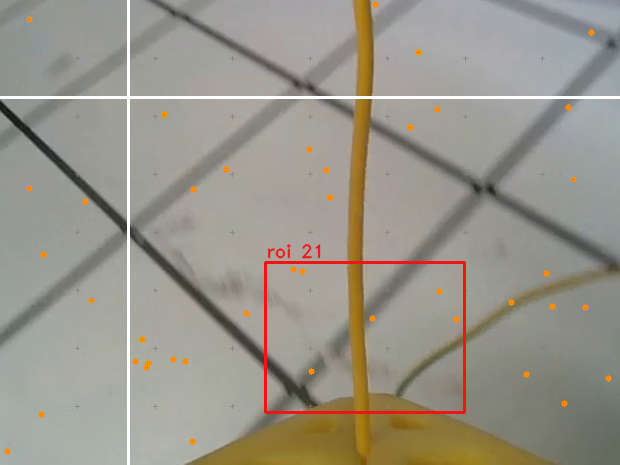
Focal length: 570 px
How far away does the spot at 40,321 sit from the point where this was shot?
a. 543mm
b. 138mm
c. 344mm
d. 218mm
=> d
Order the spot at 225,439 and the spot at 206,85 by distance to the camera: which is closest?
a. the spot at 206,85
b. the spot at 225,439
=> b
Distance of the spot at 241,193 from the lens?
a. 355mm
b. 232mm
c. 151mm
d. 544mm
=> b
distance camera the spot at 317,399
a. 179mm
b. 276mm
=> a
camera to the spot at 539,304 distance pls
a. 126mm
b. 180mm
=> b
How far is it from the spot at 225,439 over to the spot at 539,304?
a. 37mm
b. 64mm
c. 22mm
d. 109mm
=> d
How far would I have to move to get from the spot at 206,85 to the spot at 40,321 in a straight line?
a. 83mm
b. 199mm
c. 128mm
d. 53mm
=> c
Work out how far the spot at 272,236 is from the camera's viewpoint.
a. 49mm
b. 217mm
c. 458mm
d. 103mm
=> b
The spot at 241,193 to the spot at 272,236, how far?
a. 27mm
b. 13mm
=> a
